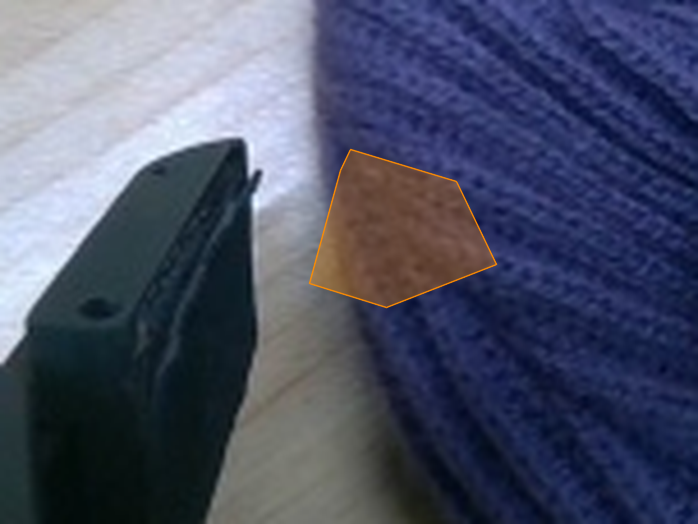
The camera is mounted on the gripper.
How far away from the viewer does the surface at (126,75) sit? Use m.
About 0.128 m
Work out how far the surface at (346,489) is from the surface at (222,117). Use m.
About 0.049 m
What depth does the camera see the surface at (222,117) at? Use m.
About 0.127 m
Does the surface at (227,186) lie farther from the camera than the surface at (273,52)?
No
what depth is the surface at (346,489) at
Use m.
About 0.125 m
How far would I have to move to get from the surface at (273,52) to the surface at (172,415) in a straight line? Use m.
About 0.065 m
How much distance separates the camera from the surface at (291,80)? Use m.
About 0.128 m
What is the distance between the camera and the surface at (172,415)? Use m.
About 0.076 m
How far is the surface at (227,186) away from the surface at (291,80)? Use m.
About 0.040 m
